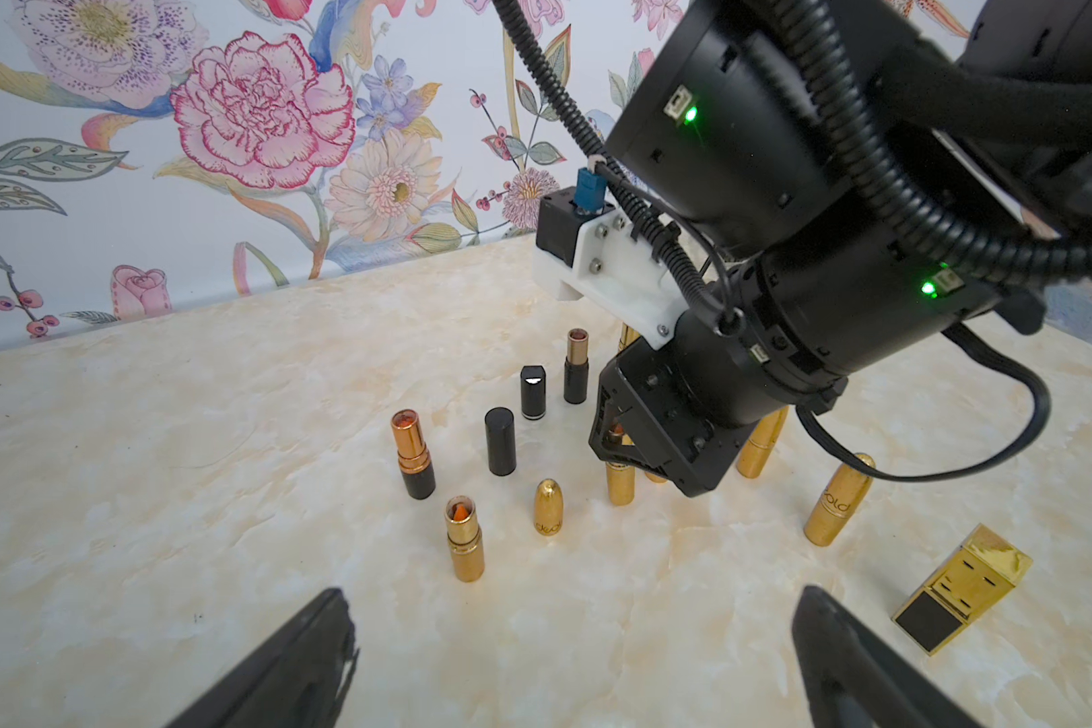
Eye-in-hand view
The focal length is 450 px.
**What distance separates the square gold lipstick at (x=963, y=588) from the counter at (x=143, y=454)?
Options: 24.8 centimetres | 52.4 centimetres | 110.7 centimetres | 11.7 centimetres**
52.4 centimetres

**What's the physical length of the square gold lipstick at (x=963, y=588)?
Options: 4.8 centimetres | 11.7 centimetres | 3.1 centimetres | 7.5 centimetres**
7.5 centimetres

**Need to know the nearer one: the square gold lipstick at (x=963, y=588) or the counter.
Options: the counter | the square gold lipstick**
the square gold lipstick

